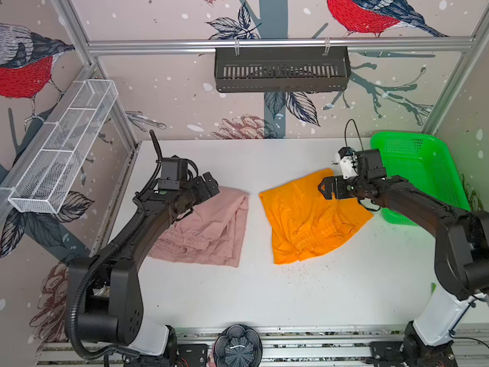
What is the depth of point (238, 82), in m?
0.928
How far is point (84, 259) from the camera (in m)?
0.456
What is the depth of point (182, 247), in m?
0.919
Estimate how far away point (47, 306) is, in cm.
78.9
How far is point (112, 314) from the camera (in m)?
0.438
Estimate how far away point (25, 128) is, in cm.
73.6
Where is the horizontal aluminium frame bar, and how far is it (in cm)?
(96, 46), 92.9 cm
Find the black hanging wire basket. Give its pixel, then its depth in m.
(248, 72), 1.076 m
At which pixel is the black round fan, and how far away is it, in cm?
(238, 349), 75.2 cm
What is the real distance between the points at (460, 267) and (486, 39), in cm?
77.7
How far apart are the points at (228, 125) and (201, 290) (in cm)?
62.7
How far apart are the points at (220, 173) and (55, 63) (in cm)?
60.9
